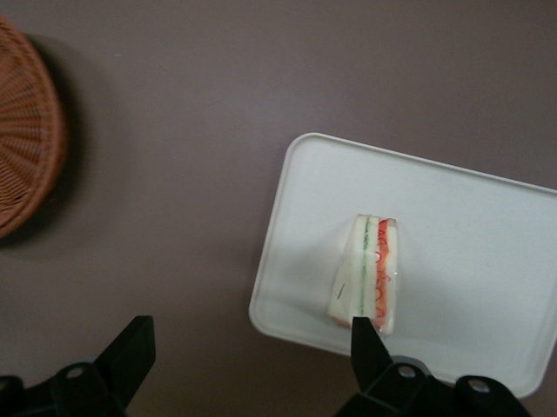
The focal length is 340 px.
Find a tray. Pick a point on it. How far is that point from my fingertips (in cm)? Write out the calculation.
Where the fingertips would meet: pixel (255, 320), depth ≈ 16.3 cm
Tray: pixel (476, 308), depth ≈ 41.7 cm
Ahead = object depth − fingertip depth = 41.7 − 16.3 = 25.4 cm
Right of the fingertips ≈ 25.6 cm
Down from the fingertips ≈ 6.7 cm
Distance = √(ahead² + right² + down²) = √(25.4² + 25.6² + 6.7²) = 36.7 cm
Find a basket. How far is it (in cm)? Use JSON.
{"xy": [31, 123], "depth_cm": 42.7}
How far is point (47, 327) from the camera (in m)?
0.47
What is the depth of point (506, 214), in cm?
40.4
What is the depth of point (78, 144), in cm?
43.9
